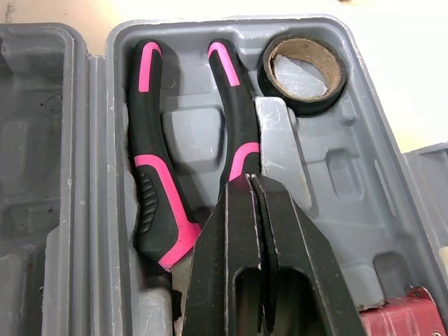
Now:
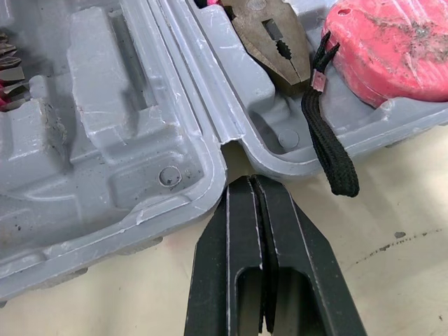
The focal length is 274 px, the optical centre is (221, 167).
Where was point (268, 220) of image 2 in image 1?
on the gripper
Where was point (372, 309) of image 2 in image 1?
out of view
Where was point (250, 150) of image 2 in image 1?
out of view
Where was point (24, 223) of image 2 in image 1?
out of view
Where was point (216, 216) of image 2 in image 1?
on the gripper
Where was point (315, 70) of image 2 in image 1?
out of view
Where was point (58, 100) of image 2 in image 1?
out of view
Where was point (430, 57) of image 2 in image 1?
out of view
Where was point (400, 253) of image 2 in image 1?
out of view
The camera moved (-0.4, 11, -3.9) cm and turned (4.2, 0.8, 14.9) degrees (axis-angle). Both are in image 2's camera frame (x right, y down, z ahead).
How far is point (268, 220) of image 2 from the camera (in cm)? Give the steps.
In image 1: it moves with the camera, so can't triangulate
Depth ≈ 7.3 cm
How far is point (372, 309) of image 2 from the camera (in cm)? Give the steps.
In image 1: out of view, so can't triangulate
Depth ≈ 8.8 cm
